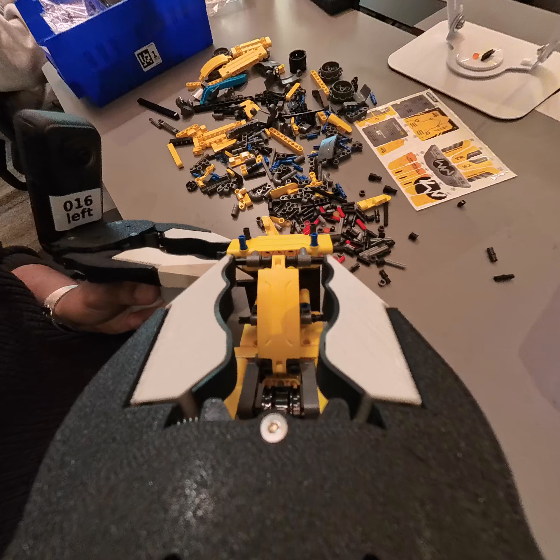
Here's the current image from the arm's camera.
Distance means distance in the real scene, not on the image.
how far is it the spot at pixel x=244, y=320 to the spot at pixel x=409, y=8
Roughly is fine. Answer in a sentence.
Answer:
A string stretched from the spot at pixel x=244, y=320 to the spot at pixel x=409, y=8 would measure 67 cm.
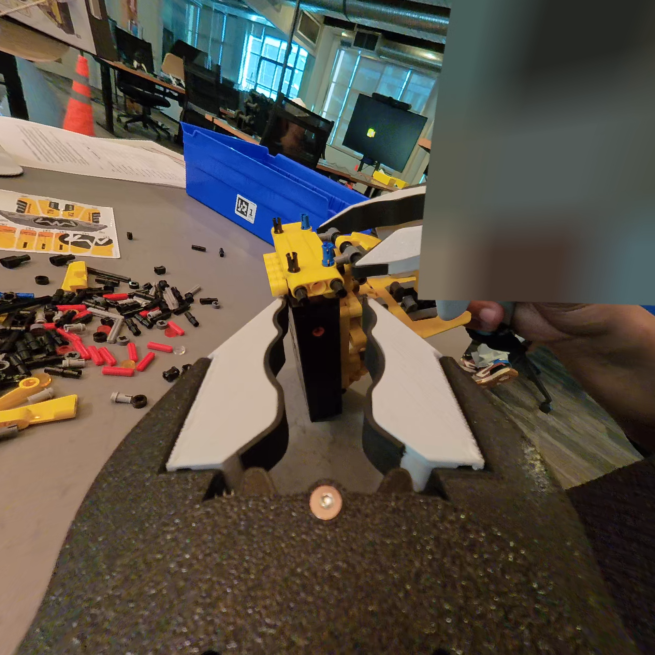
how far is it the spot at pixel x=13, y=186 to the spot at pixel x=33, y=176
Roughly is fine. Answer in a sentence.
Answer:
A string stretched from the spot at pixel x=13, y=186 to the spot at pixel x=33, y=176 would measure 5 cm.
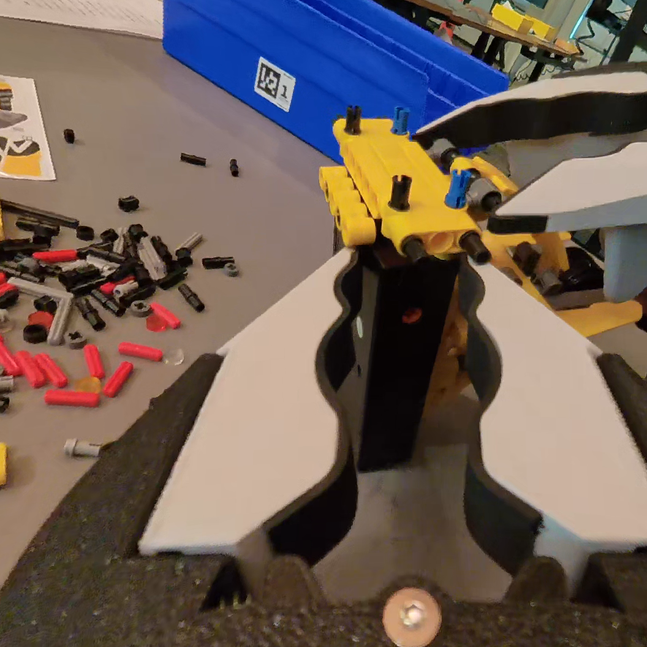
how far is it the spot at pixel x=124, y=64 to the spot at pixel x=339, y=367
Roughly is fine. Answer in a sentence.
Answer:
A string stretched from the spot at pixel x=124, y=64 to the spot at pixel x=339, y=367 would measure 44 cm.
